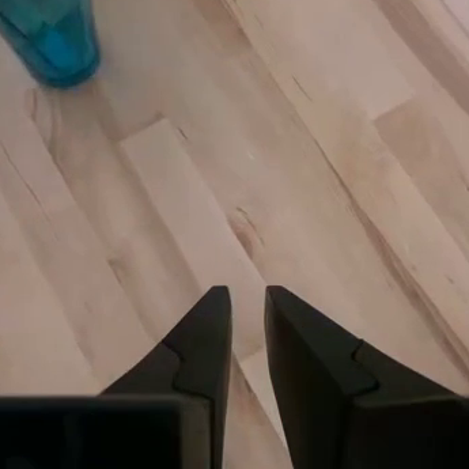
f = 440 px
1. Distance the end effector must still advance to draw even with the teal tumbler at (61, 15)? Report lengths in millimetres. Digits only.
232
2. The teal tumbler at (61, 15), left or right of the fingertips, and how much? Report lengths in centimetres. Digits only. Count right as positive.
-11.2
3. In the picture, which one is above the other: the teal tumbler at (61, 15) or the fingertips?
the teal tumbler at (61, 15)
